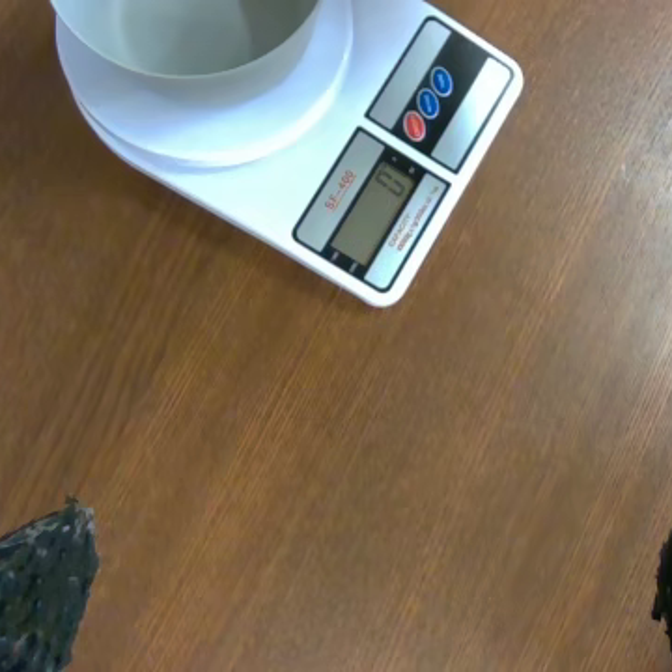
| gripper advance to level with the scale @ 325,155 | 24.0 cm |
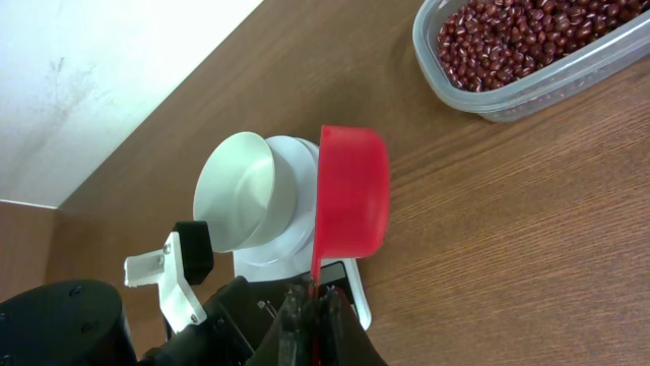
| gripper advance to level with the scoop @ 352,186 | 1.7 cm |
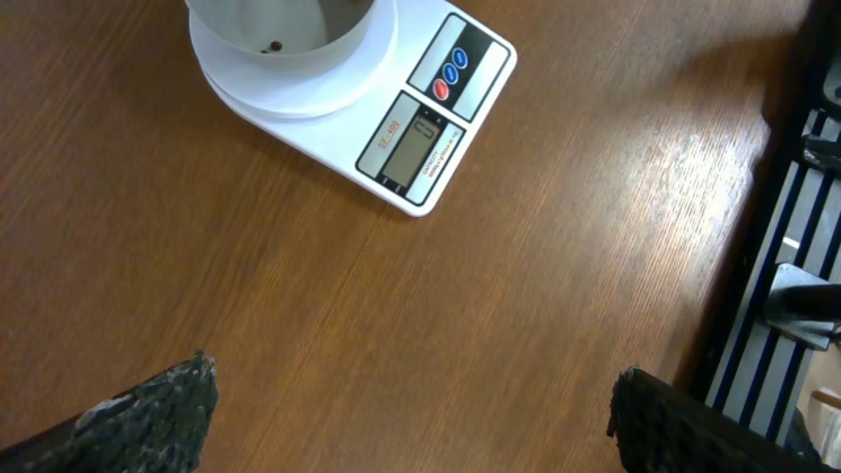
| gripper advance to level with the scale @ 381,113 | 24.0 cm |
